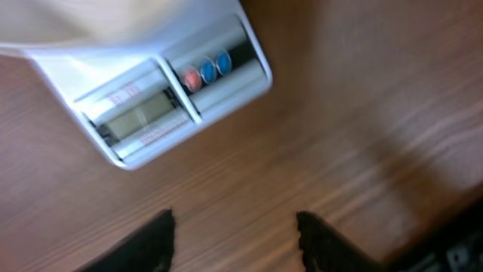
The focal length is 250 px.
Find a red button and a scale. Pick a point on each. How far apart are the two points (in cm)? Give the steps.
Red button: at (192, 78), depth ≈ 19.7 cm
Scale: at (145, 91), depth ≈ 19.0 cm
Offset in the image plane ≈ 3.7 cm
Depth offset = 19.7 − 19.0 = 0.7 cm
Total distance = √(offset in the image plane² + depth offset²) = √(3.7² + 0.7²) = 3.8 cm
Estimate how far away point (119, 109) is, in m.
0.188
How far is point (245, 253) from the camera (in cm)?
25.2
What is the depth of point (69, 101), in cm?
17.8
